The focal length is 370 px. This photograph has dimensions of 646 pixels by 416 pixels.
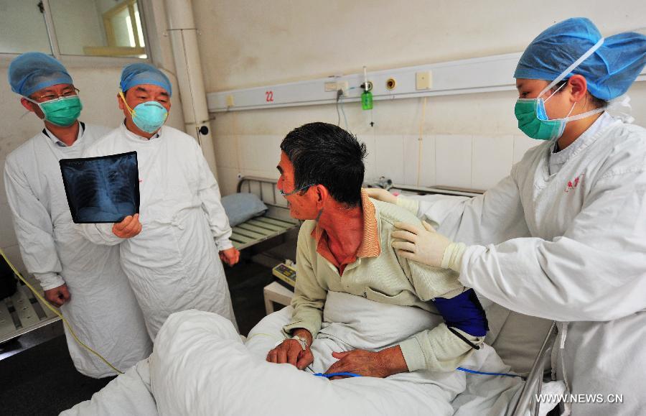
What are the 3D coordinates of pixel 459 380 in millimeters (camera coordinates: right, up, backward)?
(392, -494, -1069)

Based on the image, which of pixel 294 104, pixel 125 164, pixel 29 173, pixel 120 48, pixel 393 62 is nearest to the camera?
pixel 125 164

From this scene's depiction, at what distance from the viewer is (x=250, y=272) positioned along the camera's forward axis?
336 cm

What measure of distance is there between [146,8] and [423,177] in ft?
9.21

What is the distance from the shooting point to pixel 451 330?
1.05 m

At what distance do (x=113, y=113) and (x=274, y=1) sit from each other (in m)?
1.59

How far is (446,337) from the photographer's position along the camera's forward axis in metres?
1.05

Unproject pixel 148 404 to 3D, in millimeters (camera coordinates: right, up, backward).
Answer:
(-491, -553, -1048)

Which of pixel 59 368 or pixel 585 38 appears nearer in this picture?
pixel 585 38

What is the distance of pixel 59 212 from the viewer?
71.1 inches

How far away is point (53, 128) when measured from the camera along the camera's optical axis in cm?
181

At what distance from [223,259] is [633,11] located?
213 centimetres

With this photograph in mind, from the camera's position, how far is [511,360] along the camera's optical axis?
4.03ft

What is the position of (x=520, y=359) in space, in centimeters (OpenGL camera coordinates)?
(64, -49, -121)

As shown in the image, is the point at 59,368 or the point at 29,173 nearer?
the point at 29,173

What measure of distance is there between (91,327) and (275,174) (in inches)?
65.0

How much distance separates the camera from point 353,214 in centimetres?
115

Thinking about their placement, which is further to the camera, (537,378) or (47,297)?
(47,297)

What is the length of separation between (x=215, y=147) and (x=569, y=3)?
2.92 m

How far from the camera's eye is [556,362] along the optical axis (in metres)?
1.05

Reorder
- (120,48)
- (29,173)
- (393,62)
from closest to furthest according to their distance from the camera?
1. (29,173)
2. (393,62)
3. (120,48)

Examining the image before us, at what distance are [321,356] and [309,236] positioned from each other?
0.39 m

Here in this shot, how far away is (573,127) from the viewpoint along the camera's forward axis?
107 cm
